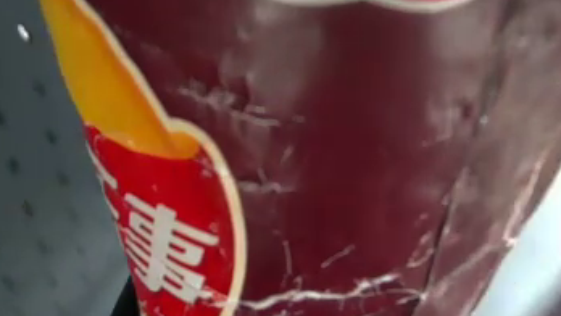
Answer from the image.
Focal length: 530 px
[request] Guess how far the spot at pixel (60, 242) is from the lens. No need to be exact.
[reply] Approximately 27 cm.
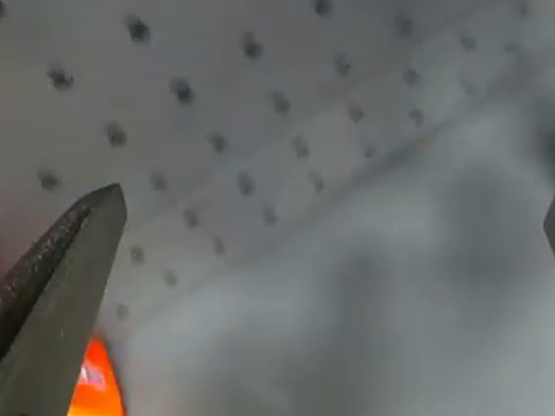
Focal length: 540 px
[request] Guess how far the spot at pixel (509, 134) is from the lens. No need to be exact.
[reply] Approximately 23 cm.
